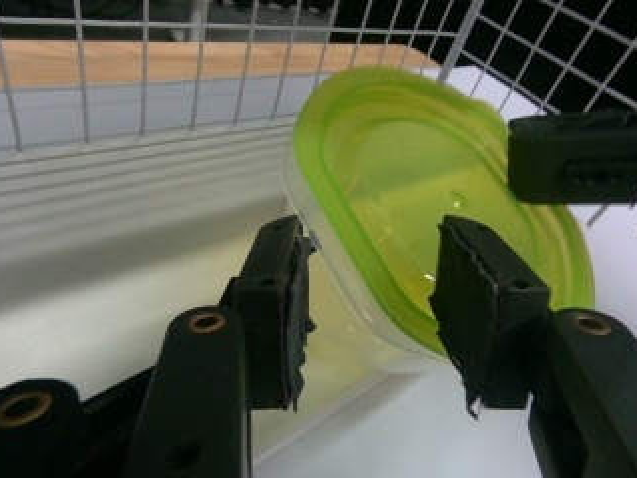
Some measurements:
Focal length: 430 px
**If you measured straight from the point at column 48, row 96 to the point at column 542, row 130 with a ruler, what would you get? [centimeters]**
23.7

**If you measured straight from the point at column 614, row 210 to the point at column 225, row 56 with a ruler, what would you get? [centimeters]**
34.9

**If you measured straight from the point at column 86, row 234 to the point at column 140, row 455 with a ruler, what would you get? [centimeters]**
13.7

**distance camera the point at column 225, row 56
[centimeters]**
37.8

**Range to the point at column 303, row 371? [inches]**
5.9

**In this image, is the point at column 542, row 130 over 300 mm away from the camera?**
no

